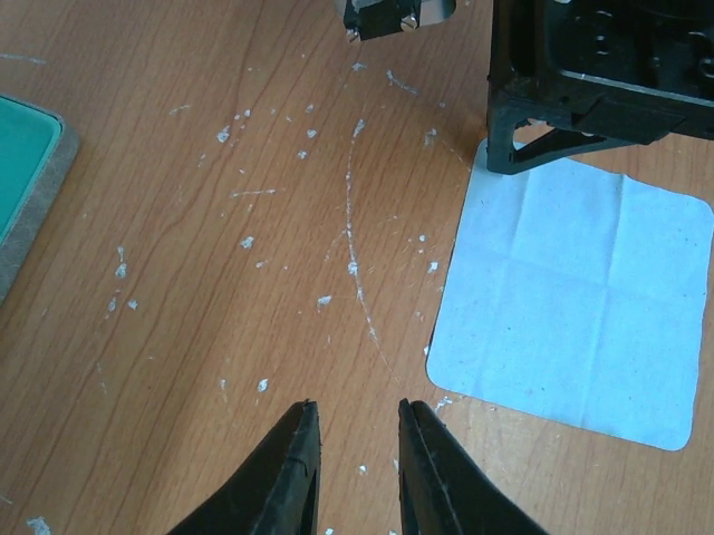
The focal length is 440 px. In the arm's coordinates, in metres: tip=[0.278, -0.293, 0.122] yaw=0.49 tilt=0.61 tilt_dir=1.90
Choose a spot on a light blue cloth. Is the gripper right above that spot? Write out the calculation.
Light blue cloth: at (569, 322)
Spot straight below the gripper: (332, 383)
Gap right in the image ≈ 0.120 m
Gap up in the image ≈ 0.029 m
Image right, in the arm's axes = (cos(yaw), sin(yaw)) = (cos(0.49), sin(0.49)) = (0.882, 0.471)
Image up, in the arm's axes = (-sin(yaw), cos(yaw)) = (-0.471, 0.882)
Move = gap right * image right + gap up * image up = 0.120 * (0.882, 0.471) + 0.029 * (-0.471, 0.882) = (0.092, 0.082) m
New position = tip + move = (0.278, -0.293) + (0.092, 0.082) = (0.370, -0.211) m
Distance to move = sqrt(0.092^2 + 0.082^2) = 0.123 m
Lined up (within 0.02 m)? 0.123 >= 0.02, so no
